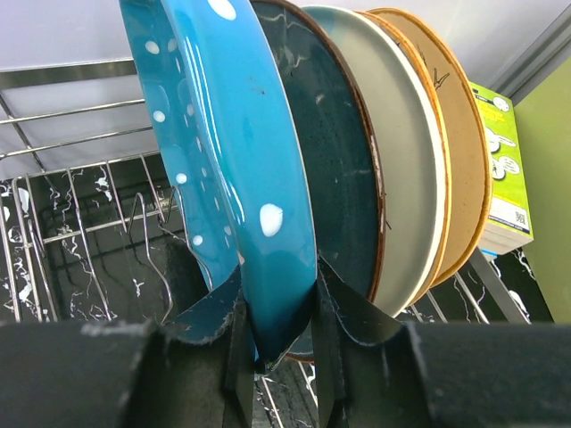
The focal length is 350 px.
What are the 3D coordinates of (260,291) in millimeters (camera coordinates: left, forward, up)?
(8, 94, -20)

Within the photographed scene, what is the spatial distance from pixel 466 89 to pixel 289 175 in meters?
0.138

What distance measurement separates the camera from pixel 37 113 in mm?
255

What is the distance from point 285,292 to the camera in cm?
9.8

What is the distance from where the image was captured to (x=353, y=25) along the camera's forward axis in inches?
6.76

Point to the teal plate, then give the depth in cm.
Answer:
(335, 169), 16.2 cm

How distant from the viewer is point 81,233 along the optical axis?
0.296 meters

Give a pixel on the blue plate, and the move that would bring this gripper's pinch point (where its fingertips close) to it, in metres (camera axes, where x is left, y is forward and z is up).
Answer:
(222,152), offset (0.013, -0.070, 0.034)

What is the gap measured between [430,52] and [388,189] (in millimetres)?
80

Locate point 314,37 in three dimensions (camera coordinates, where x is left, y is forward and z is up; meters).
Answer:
(-0.011, 0.145, 0.075)

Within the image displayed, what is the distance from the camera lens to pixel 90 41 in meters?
0.231

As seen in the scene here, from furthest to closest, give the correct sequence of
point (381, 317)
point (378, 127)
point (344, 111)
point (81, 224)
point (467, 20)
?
point (467, 20)
point (81, 224)
point (378, 127)
point (344, 111)
point (381, 317)

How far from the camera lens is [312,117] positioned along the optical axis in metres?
0.167

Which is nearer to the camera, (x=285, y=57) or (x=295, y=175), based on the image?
(x=295, y=175)

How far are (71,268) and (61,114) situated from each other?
0.400ft

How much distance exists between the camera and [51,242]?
0.947 ft

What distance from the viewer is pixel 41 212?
297 millimetres

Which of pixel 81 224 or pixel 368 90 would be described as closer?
pixel 368 90

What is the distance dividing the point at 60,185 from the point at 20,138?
0.056 m
